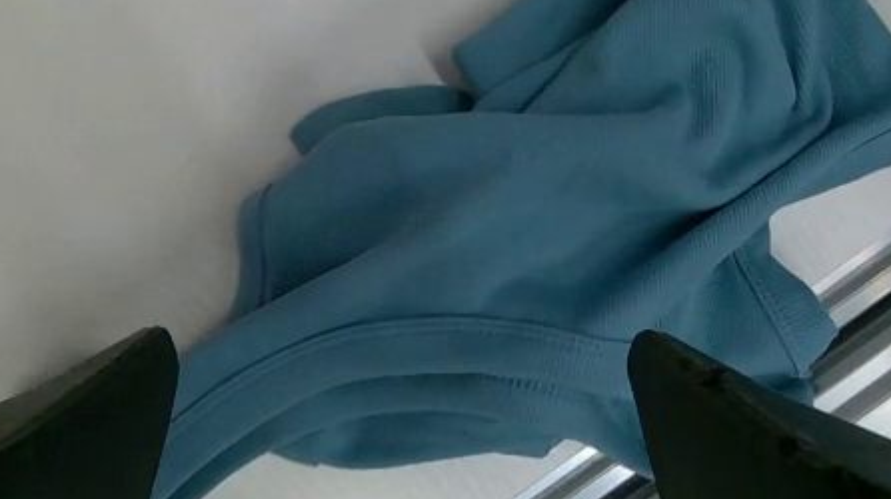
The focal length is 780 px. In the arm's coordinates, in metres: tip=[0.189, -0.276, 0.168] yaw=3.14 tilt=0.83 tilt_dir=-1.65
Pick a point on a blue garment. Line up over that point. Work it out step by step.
Blue garment: pixel (458, 266)
Spot straight below the gripper: (381, 298)
Gap right in the picture ≈ 0.026 m
Gap up in the picture ≈ 0.011 m
Picture right, in the arm's axes = (cos(yaw), sin(yaw)) = (cos(3.14), sin(3.14)) = (-1.000, 0.002)
Picture up, in the arm's axes = (-sin(yaw), cos(yaw)) = (-0.002, -1.000)
Move = gap right · picture right + gap up · picture up = 0.026 · (-1.000, 0.002) + 0.011 · (-0.002, -1.000) = (-0.026, -0.011) m
New position = tip + move = (0.189, -0.276) + (-0.026, -0.011) = (0.163, -0.287) m
Length of the move = √((-0.026)² + (-0.011)²) = 0.028 m
Lined up to begin with (within 0.02 m)? 0.028 ≥ 0.02, so no
